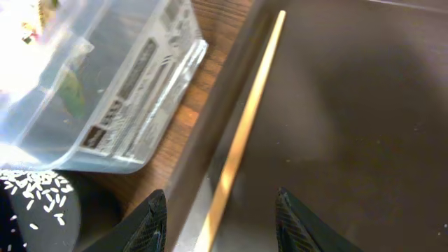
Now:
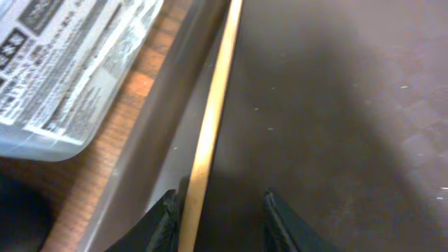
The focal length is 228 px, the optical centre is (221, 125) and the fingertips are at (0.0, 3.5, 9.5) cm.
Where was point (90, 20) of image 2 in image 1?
[155, 81]
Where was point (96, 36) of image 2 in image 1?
[158, 89]
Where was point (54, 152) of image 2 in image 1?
[126, 169]
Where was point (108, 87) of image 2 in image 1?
[163, 121]
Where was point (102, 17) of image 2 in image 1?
[162, 76]
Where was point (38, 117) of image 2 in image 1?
[120, 149]
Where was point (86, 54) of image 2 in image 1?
[150, 102]
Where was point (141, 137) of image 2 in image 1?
[188, 160]
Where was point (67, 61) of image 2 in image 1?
[139, 111]
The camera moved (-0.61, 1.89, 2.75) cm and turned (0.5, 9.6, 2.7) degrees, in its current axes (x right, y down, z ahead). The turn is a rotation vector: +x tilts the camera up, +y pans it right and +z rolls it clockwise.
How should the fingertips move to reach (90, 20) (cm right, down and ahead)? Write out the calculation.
In image 1: (155, 81)
Lens distortion: small
Without the rotation = (155, 81) rotated by (-0.5, -9.6, -2.7) degrees = (109, 84)
Disparity in y = 84 − 20 = 64 px
Pixels from centre = 84 − 125 = -41 px
Depth = (focal length × move down − pixels from centre × move ahead) ÷ disparity = (228 × 1.89 − (-41) × 2.75) ÷ 64 = (430.92 − (-112.75)) ÷ 64 = 543.67 ÷ 64 = 8.5 cm
Right of the camera = (x − centre x) × depth ÷ focal length = (90 − 221) × 8.5 ÷ 228 = -4.9 cm
Down from the camera = (y − centre y) × depth ÷ focal length = (20 − 125) × 8.5 ÷ 228 = -3.9 cm
Offset = (right, down, depth) − fingertips = (-4.9, -3.9, 8.5) − (0.0, 3.5, 9.5) = (-4.9, -7.4, -1.0) cm
If I closed now, would that point be between the fingertips? no
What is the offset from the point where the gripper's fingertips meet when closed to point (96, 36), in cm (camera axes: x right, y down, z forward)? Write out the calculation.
In image 1: (158, 89)
Lens distortion: small
Without the rotation = (158, 89) rotated by (-0.5, -9.6, -2.7) degrees = (113, 93)
Disparity in y = 93 − 36 = 57 px
Pixels from centre = 93 − 125 = -32 px
Depth = (focal length × move down − pixels from centre × move ahead) ÷ disparity = (228 × 1.89 − (-32) × 2.75) ÷ 57 = (430.92 − (-88)) ÷ 57 = 518.92 ÷ 57 = 9.1 cm
Right of the camera = (x − centre x) × depth ÷ focal length = (96 − 221) × 9.1 ÷ 228 = -5.0 cm
Down from the camera = (y − centre y) × depth ÷ focal length = (36 − 125) × 9.1 ÷ 228 = -3.6 cm
Offset = (right, down, depth) − fingertips = (-5.0, -3.6, 9.1) − (0.0, 3.5, 9.5) = (-5.0, -7.1, -0.4) cm
If I closed now, would that point be between the fingertips? no
